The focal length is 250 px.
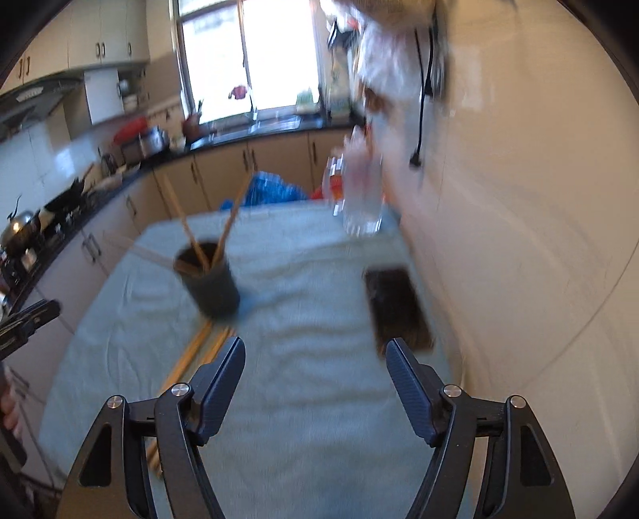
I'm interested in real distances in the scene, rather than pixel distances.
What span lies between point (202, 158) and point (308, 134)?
2.257 feet

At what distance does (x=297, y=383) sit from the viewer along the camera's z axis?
0.276 metres

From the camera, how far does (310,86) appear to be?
1.484 metres

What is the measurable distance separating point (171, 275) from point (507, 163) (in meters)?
0.644

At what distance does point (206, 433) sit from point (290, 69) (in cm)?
214.9

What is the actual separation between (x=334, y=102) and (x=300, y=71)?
1.458ft

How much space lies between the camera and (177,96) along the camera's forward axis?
1373 millimetres

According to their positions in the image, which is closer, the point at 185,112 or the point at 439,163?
the point at 439,163

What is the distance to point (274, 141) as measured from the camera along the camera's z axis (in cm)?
127.9

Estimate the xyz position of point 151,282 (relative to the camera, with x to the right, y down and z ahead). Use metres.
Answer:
(-0.348, 0.015, 0.438)

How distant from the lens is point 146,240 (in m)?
0.573

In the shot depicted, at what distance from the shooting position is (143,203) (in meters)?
1.264

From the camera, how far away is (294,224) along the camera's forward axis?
53.8 cm

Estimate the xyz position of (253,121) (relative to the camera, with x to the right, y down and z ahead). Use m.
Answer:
(-0.460, -1.157, 1.531)

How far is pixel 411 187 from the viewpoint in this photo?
69.7 cm

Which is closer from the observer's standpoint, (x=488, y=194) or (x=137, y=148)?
(x=488, y=194)

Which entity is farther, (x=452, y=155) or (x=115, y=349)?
(x=452, y=155)

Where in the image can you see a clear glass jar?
(362,199)
